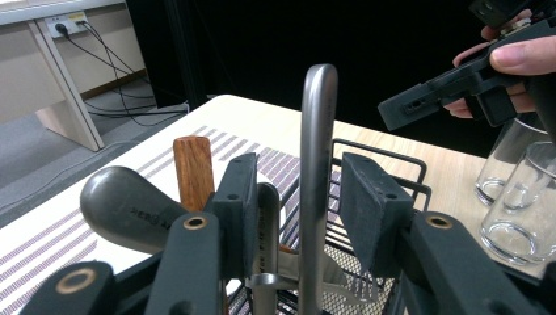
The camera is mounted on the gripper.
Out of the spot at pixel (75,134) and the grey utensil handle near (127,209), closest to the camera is the grey utensil handle near (127,209).
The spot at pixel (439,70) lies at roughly 98 cm from the camera.
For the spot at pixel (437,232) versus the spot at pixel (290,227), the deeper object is the spot at pixel (290,227).
